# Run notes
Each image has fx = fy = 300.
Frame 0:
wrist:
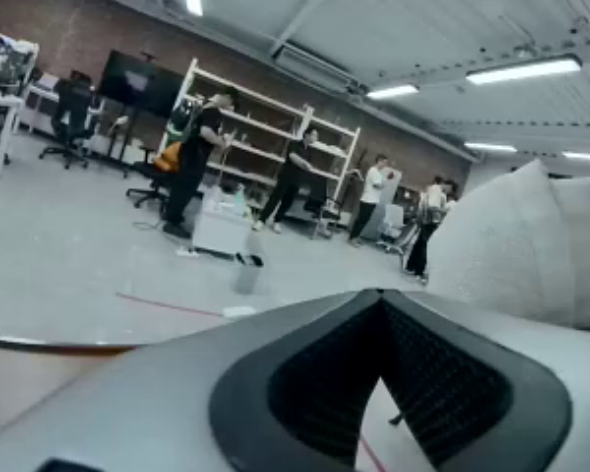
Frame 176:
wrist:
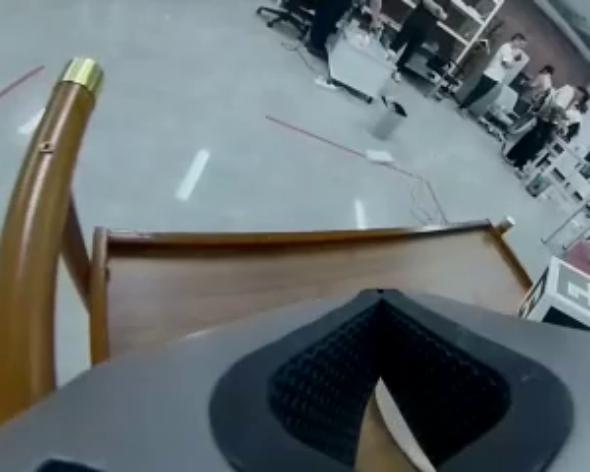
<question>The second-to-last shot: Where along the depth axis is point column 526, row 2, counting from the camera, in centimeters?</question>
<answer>128</answer>
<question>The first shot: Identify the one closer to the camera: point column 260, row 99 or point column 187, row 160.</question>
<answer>point column 187, row 160</answer>
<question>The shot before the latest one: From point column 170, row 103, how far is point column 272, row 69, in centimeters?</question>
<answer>175</answer>
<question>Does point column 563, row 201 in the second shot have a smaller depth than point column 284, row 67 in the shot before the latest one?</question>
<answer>Yes</answer>
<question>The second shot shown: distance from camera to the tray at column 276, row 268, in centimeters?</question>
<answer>33</answer>
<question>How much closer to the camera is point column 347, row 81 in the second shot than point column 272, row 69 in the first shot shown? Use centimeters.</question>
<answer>225</answer>
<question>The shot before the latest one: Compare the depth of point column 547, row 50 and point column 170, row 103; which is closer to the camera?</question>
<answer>point column 547, row 50</answer>
